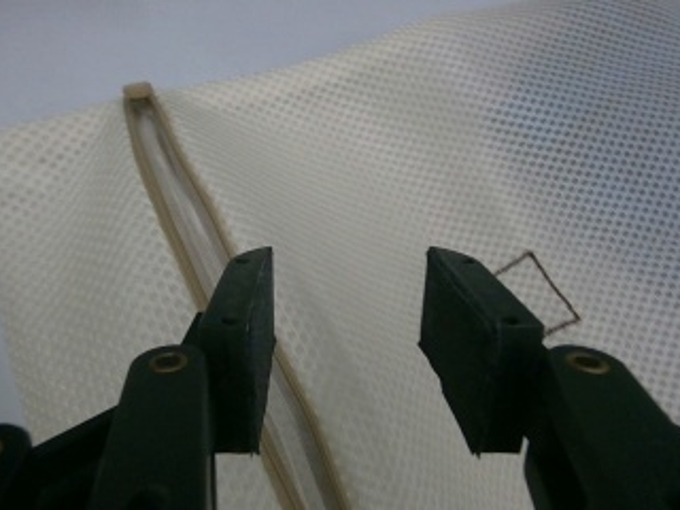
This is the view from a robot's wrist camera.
- Identify the one closer to the camera: pixel (x=175, y=353) or the small dark line drawing located at (x=542, y=296).
- Pixel (x=175, y=353).
- Identify the one closer to the camera: the zipper strip located at (x=171, y=181) or pixel (x=496, y=120).
- The zipper strip located at (x=171, y=181).
- Identify the one closer to the camera: pixel (x=591, y=328) or pixel (x=37, y=321).
- Pixel (x=37, y=321).
- Pixel (x=621, y=164) is how far from the camera?
- Roughly 203 millimeters.
